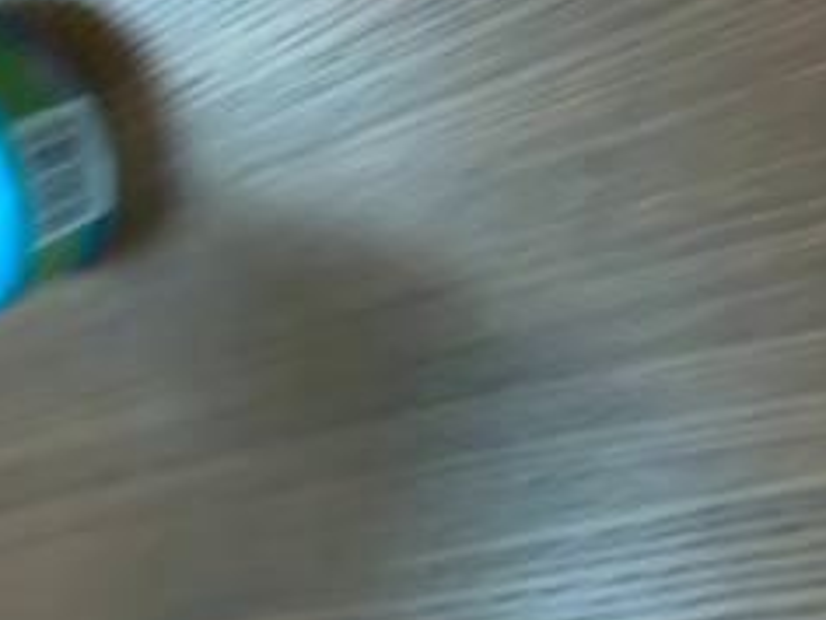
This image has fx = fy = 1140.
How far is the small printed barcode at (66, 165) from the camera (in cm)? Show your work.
Real size ≈ 2.7 cm
Endpoints: (56, 111), (78, 228)
Size in the image = √((78 - 56)² + (228 - 111)²) = 119 px
Depth = focal length × real size / size in the image = 1140 × 2.7 / 119 = 25.9 cm
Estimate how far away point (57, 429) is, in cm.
31.7
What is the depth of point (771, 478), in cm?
22.6
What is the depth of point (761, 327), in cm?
21.7
